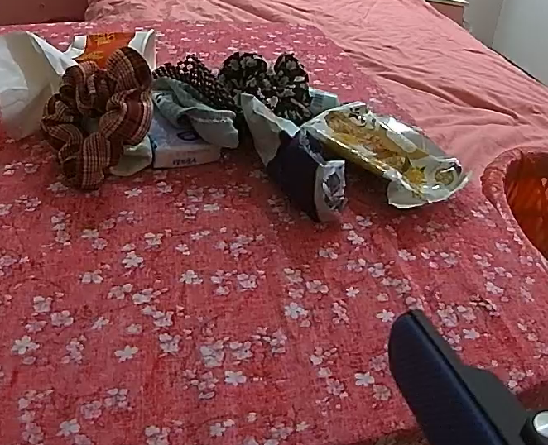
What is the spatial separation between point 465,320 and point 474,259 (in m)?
0.061

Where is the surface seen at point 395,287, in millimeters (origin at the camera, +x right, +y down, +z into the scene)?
(73, 39, 297)

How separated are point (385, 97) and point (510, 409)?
47.1 cm

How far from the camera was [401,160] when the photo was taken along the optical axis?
387 millimetres

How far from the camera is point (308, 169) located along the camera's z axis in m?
0.316

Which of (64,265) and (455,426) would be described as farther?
(64,265)

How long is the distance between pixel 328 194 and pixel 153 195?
11.3cm

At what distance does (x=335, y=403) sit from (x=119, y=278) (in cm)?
13.1

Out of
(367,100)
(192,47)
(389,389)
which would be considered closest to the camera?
(389,389)

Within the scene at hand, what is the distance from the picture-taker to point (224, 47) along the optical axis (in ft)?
1.855

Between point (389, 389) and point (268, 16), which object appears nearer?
point (389, 389)

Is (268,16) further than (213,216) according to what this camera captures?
Yes

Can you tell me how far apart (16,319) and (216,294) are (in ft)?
0.348

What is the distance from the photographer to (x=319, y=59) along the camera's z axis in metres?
0.576

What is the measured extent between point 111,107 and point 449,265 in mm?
241

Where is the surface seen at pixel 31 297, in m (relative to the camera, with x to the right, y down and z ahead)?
(-0.125, 0.041, 0.243)

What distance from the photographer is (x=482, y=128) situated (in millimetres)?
1089

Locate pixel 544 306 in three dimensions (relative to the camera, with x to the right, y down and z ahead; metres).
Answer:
(0.182, 0.057, 0.302)

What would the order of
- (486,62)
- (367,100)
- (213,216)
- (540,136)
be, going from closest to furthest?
(213,216) → (367,100) → (540,136) → (486,62)

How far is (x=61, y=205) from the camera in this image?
0.303 m

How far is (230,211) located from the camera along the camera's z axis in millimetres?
329

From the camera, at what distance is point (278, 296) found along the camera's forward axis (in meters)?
0.276

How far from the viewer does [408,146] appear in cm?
39.2
